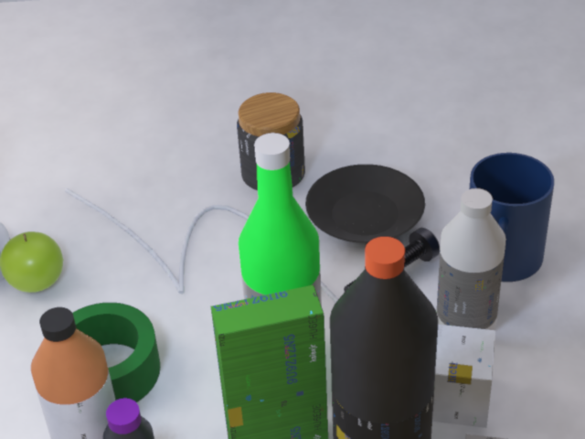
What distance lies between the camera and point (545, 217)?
1227mm

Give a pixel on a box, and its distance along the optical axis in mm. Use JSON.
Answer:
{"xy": [463, 375], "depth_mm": 1081}

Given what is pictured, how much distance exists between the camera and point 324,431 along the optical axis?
109.5 cm

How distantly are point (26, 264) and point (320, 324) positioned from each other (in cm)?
40.7

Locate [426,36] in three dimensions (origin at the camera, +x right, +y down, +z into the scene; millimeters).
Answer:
(193, -265, 1645)

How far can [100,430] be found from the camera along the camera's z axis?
1062 mm

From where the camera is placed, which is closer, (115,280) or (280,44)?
(115,280)

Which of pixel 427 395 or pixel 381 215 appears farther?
pixel 381 215

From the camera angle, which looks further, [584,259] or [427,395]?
[584,259]

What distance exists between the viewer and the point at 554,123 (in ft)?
4.86

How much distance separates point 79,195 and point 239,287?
10.26 inches

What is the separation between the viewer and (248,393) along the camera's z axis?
3.384 feet

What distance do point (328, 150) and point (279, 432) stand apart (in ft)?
1.58

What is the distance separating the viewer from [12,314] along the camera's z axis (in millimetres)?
1267

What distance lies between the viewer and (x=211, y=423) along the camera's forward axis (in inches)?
44.97

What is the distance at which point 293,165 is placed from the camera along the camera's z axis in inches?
54.26

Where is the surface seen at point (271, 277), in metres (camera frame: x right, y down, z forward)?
(-0.020, 0.053, 1.046)

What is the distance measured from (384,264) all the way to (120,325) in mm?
434
